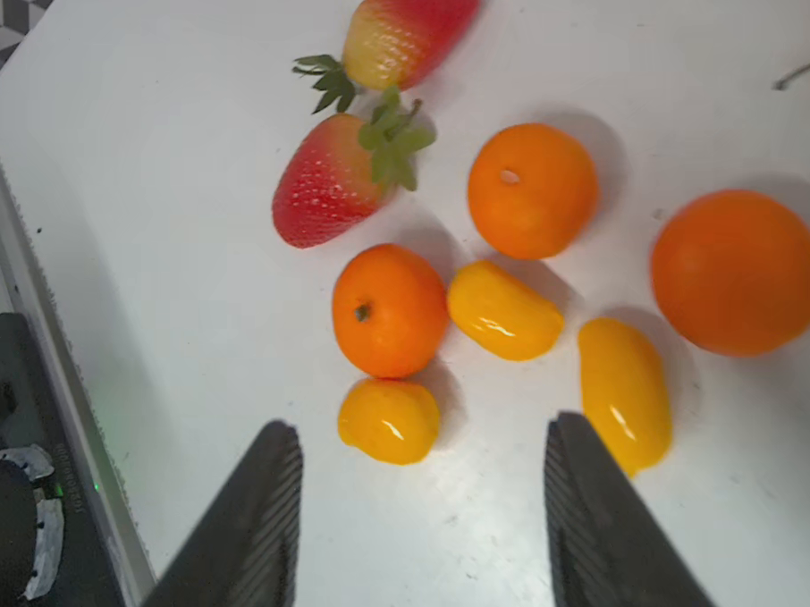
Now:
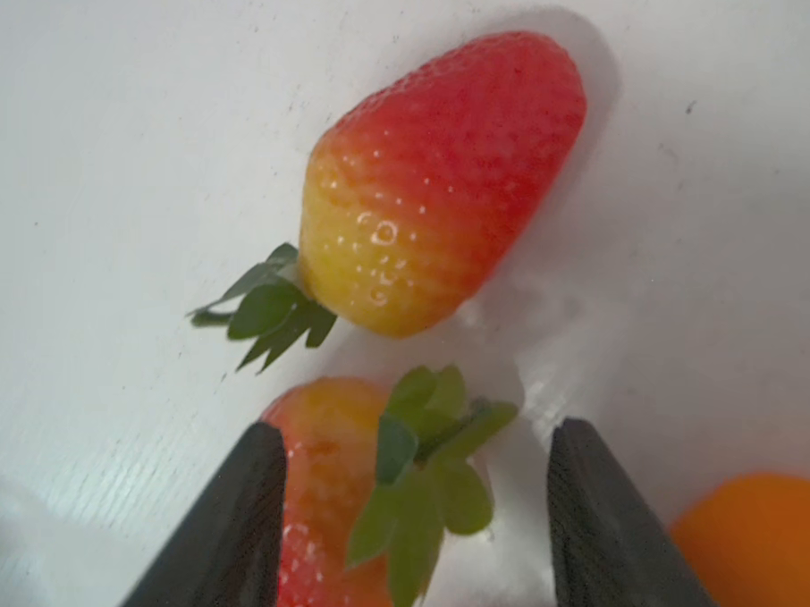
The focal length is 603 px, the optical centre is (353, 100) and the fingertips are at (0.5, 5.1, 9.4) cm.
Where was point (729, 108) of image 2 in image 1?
[532, 7]
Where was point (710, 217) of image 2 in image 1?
[516, 47]
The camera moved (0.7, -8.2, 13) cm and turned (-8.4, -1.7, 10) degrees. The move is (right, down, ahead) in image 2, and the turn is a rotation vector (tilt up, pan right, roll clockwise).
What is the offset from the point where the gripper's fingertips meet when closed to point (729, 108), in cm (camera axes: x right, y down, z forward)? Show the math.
In image 1: (532, 7)
Lens distortion: small, but non-square pixels can throw off triangulation
Estimated depth ≈ 9.9 cm
Right of the camera = (x - centre x) * depth / focal length = (729 - 353) * 9.9 / 603 = 6.2 cm
Down from the camera = (y - centre y) * depth / focal length = (108 - 100) * 9.9 / 603 = 0.1 cm
From the fingertips = (right, down, depth) - fingertips = (6.2, 0.1, 9.9) - (0.5, 5.1, 9.4) = (5.7, -5.0, 0.5) cm
Is that point where the fingertips would close? no
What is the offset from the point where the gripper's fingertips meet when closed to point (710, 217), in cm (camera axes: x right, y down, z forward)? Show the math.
In image 1: (516, 47)
Lens distortion: small
Without the rotation = (516, 47) rotated by (8.4, 1.7, -10) degrees = (520, -75)
Disparity in y = -75 - 217 = -292 px
Pixels from centre = -75 - 100 = -175 px
Depth = (focal length * move down - pixels from centre * move ahead) / disparity = (603 * (-8.2) - (-175) * 13) / (-292) = (-4944.6 - (-2275)) / (-292) = -2669.6 / (-292) = 9.1 cm
Right of the camera ≈ 5.4 cm
Down from the camera ≈ 1.6 cm
From the fingertips = (right, down, depth) - fingertips = (5.4, 1.6, 9.1) - (0.5, 5.1, 9.4) = (4.9, -3.5, -0.3) cm
Is that point where the fingertips would close? no
